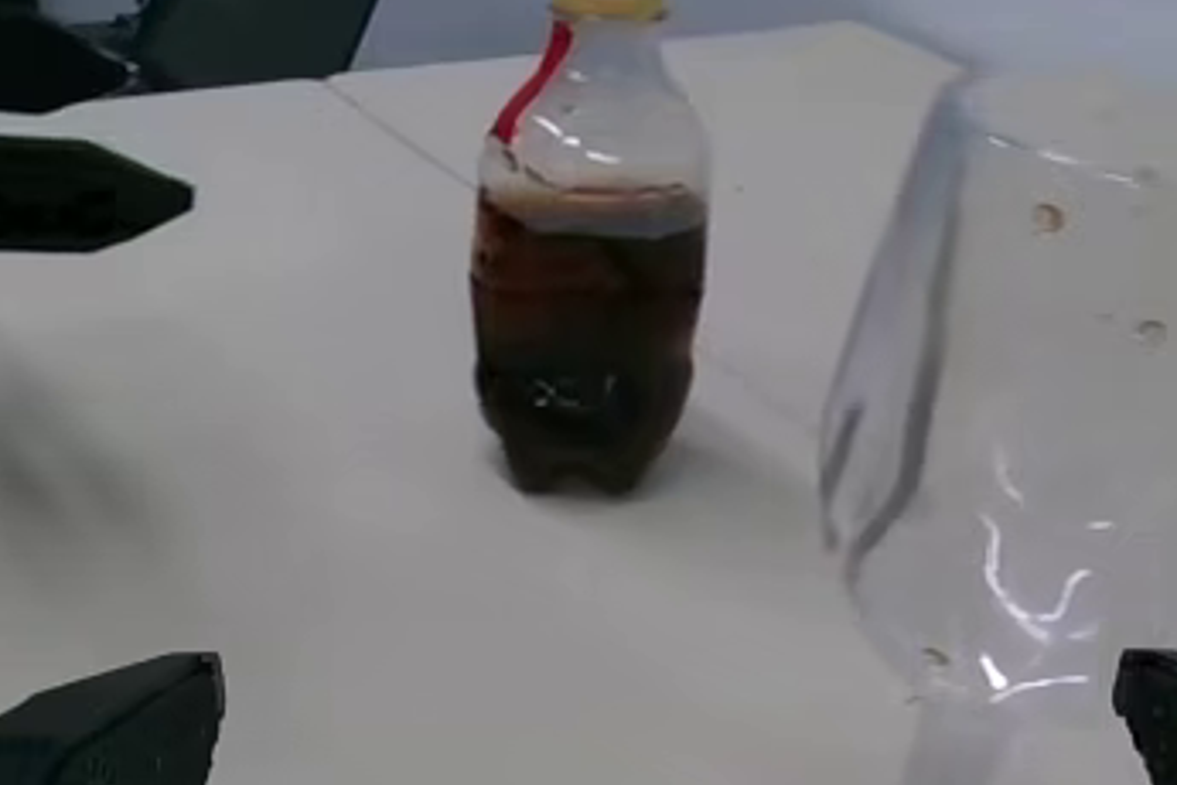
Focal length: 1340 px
Q1. Is the drink at column 588, row 278 narrow enough to fit between gripper fingers opened all the way to 2 inches? (Y/N)
A1. N

Q2. Relative to the bottle at column 595, row 175, how far left/right, up/down and forward/back is the drink at column 588, row 278, using the camera's directions? Measure in inches.
A2. left: 0.1, down: 1.0, forward: 0.5

